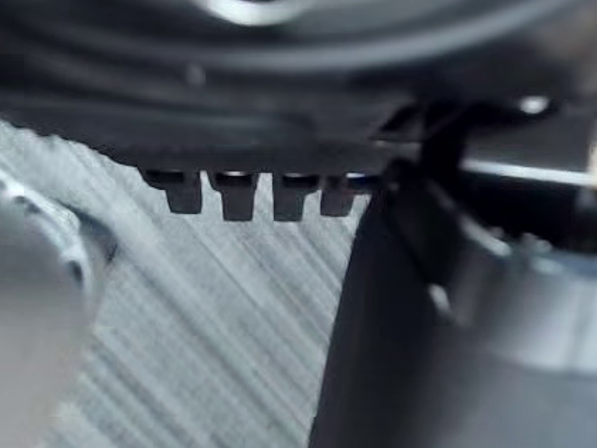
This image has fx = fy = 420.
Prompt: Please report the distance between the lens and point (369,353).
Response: approx. 6.2 centimetres

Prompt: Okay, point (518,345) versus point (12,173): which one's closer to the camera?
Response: point (518,345)

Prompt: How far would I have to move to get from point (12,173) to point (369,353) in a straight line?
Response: approx. 55.4 centimetres

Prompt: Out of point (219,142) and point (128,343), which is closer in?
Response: point (219,142)

